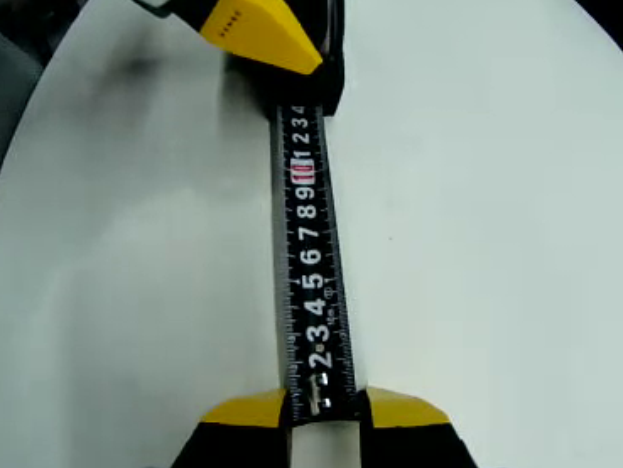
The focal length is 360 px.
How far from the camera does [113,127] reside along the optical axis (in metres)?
0.185

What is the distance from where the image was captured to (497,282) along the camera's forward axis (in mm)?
144

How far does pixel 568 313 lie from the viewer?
0.136 meters

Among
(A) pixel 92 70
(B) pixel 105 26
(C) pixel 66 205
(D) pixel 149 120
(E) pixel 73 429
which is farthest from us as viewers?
(B) pixel 105 26

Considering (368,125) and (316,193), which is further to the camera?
(368,125)

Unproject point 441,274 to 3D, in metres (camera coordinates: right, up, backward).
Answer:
(0.056, -0.018, -0.146)

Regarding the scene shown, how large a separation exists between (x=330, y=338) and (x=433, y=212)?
77mm

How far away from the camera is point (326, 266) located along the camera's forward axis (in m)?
0.135

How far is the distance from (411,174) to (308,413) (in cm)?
11.6

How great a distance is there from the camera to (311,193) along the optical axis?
149mm

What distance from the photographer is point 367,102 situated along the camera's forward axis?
0.612 feet

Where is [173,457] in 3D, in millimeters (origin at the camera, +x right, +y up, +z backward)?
(-55, -89, -116)

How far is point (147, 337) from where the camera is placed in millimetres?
136

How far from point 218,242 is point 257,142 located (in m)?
0.056

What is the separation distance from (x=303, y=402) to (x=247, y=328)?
0.132 ft

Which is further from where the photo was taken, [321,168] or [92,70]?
[92,70]

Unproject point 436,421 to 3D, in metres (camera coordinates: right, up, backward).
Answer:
(0.033, -0.050, -0.081)

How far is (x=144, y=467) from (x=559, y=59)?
0.373 meters

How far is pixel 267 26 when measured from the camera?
4.85 inches

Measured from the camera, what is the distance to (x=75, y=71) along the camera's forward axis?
21.4cm

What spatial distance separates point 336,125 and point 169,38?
0.153 meters

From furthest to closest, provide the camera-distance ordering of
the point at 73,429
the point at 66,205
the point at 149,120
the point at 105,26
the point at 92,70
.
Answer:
the point at 105,26, the point at 92,70, the point at 149,120, the point at 66,205, the point at 73,429

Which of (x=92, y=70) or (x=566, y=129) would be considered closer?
(x=566, y=129)
